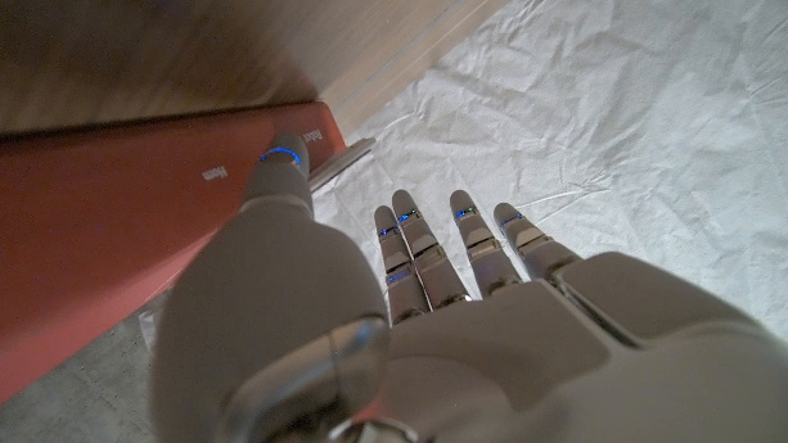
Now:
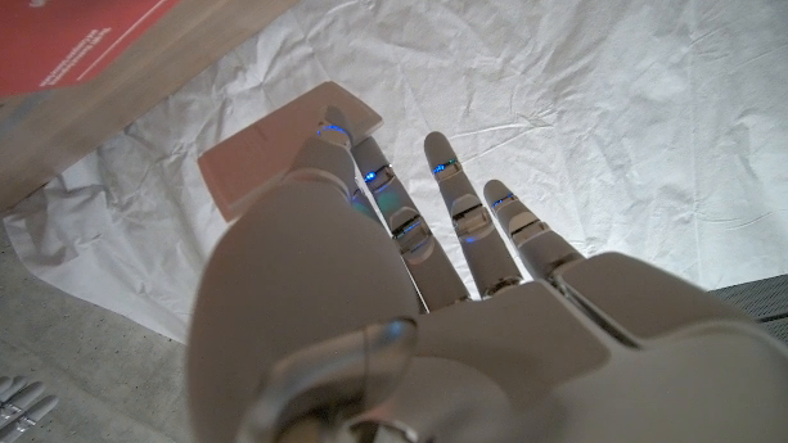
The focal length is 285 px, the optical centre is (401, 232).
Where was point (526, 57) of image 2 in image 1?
[570, 133]
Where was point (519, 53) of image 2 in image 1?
[563, 131]
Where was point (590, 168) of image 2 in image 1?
[660, 225]
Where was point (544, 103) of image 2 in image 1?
[595, 170]
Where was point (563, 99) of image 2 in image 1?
[616, 164]
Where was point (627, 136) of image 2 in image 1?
[697, 189]
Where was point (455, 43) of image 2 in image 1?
[499, 132]
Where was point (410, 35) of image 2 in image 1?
[457, 132]
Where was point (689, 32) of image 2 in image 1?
[745, 85]
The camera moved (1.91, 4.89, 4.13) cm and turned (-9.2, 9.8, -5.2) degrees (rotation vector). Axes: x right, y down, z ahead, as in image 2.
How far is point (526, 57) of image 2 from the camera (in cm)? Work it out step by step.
In image 1: (570, 133)
Lens distortion: small, but non-square pixels can throw off triangulation
Depth by eye ≈ 46.6 cm
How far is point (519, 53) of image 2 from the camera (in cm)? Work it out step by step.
In image 1: (563, 131)
Lens distortion: small, but non-square pixels can throw off triangulation
Depth by eye ≈ 46.4 cm
